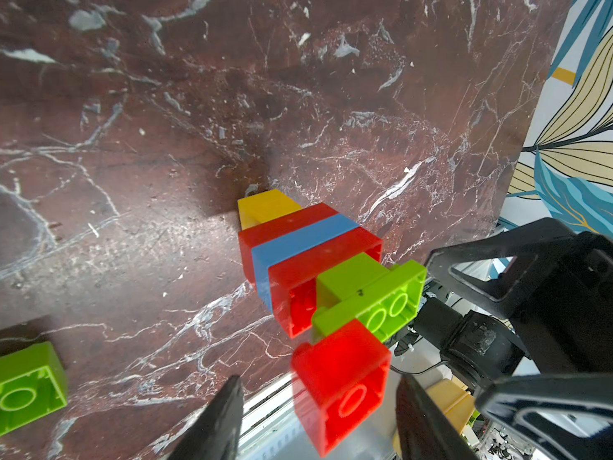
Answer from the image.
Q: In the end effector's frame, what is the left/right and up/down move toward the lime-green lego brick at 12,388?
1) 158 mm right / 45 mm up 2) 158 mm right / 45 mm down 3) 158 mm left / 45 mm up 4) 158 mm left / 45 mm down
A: 4) 158 mm left / 45 mm down
